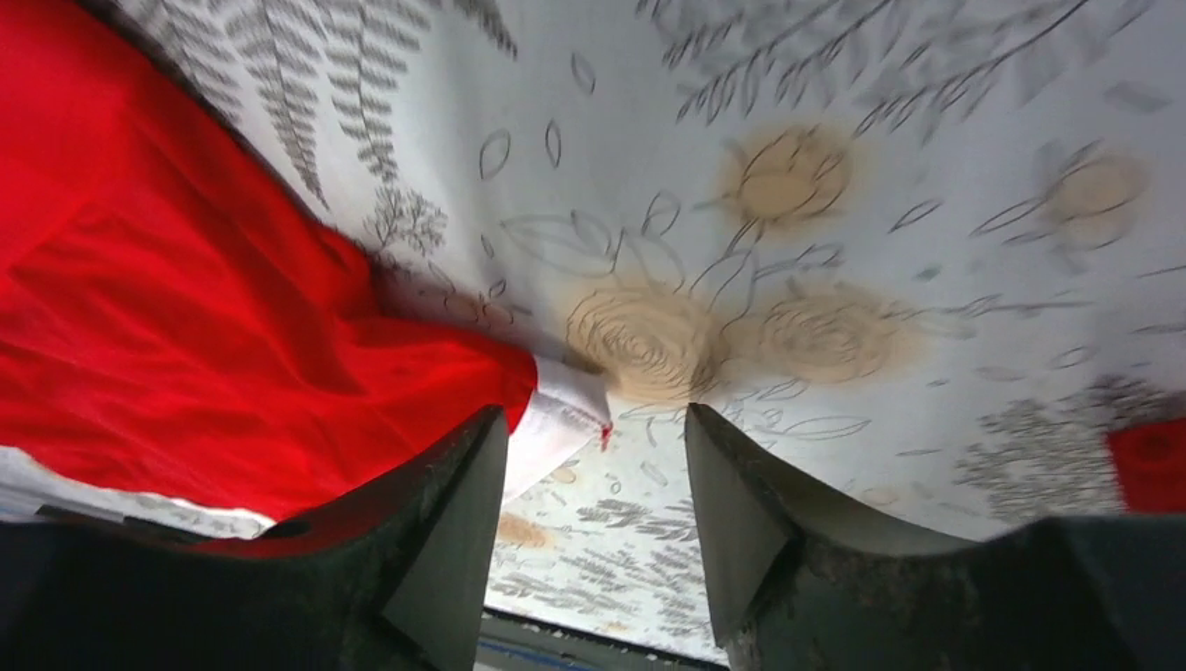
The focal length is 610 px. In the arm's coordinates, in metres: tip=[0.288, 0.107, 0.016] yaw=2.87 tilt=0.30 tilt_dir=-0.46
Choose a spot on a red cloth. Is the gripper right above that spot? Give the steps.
Red cloth: pixel (216, 383)
Going straight down, the gripper lands at: (611, 374)
Error right in the image ≈ -0.138 m
Error up in the image ≈ -0.038 m
Image right, in the arm's axes = (cos(yaw), sin(yaw)) = (cos(2.87), sin(2.87)) = (-0.963, 0.268)
Image up, in the arm's axes = (-sin(yaw), cos(yaw)) = (-0.268, -0.963)
Move = error right × image right + error up × image up = -0.138 × (-0.963, 0.268) + (-0.038) × (-0.268, -0.963) = (0.143, 0.000) m
Target = tip + move = (0.288, 0.107) + (0.143, 0.000) = (0.431, 0.107) m
Length of the move = √(0.143² + 0.000²) = 0.143 m
Lined up (within 0.02 m)? 0.143 ≥ 0.02, so no
